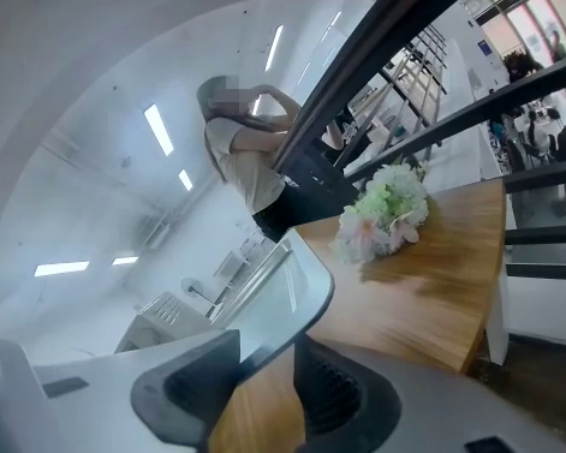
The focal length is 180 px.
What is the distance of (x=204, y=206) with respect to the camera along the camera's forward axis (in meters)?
5.176

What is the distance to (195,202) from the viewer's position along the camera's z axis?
510.5 centimetres

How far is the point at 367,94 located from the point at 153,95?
3.170 metres

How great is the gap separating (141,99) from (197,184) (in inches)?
127.97

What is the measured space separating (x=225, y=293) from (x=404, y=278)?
5.226 m

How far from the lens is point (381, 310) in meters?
0.195

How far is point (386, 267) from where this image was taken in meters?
0.236

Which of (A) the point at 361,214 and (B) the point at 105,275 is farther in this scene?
(B) the point at 105,275

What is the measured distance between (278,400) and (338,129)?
125.5cm

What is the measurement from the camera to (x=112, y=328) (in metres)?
2.650

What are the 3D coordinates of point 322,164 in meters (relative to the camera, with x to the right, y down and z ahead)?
(0.131, -0.207, 0.586)

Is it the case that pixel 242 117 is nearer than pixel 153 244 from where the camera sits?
Yes

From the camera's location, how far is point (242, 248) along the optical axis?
17.336 feet

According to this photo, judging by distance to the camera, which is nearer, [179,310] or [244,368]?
[244,368]

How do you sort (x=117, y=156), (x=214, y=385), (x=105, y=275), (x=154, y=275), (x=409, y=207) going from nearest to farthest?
(x=214, y=385) → (x=409, y=207) → (x=117, y=156) → (x=105, y=275) → (x=154, y=275)

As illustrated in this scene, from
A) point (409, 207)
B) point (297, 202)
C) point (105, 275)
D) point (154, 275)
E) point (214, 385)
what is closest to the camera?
point (214, 385)

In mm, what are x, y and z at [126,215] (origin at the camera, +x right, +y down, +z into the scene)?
(-3564, -328, 3353)

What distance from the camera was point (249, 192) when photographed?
2.811ft

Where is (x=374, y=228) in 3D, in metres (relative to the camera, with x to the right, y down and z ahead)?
(0.112, 0.002, 0.212)

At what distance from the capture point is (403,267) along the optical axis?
21.1cm

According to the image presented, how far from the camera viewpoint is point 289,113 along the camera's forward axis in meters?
0.781

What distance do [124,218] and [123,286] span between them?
250.1cm

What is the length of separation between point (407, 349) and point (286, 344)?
0.138 meters
